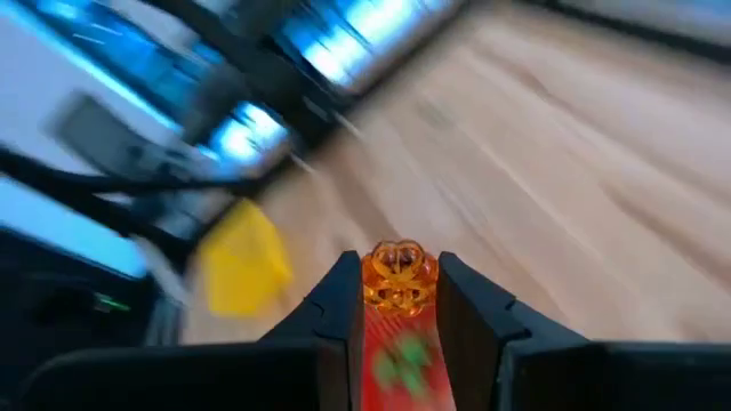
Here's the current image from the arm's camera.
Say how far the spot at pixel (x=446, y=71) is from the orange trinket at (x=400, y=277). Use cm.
52.6
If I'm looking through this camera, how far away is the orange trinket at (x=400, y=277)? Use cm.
9.9
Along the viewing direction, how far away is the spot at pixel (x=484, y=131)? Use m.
0.442
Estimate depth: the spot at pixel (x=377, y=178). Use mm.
516
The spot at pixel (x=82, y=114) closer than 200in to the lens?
Yes.
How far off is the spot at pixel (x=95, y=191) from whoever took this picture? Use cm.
59.2
